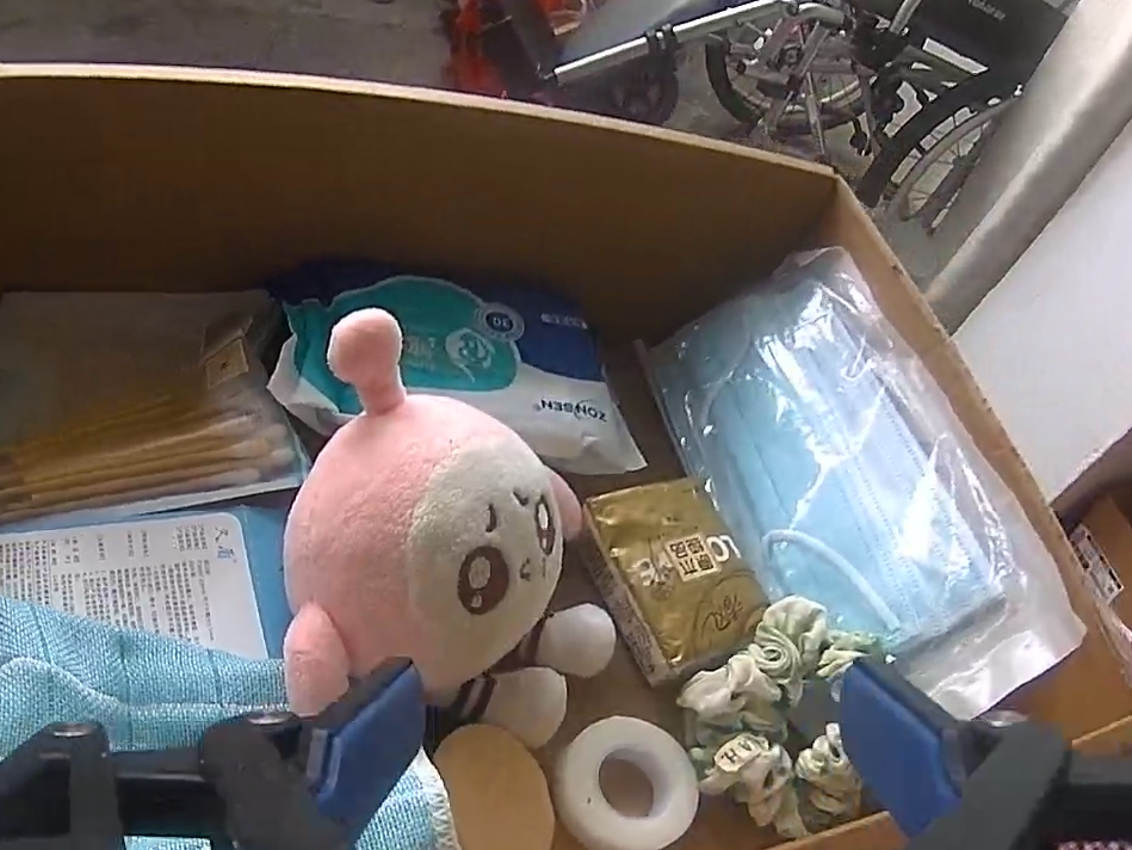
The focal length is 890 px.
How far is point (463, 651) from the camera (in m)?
0.26
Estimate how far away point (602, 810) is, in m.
0.28
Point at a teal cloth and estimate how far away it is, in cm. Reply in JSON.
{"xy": [63, 691], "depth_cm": 20.0}
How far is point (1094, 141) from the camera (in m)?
0.96
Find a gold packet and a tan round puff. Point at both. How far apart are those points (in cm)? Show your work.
Gold packet: at (679, 578), depth: about 33.0 cm
Tan round puff: at (496, 805), depth: about 26.4 cm
Offset across the image: about 8.8 cm
Depth offset = 33.0 - 26.4 = 6.6 cm
Distance = sqrt(offset across the image^2 + depth offset^2) = sqrt(8.8^2 + 6.6^2) = 11.0 cm
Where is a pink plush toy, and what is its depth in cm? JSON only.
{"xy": [434, 536], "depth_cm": 24.6}
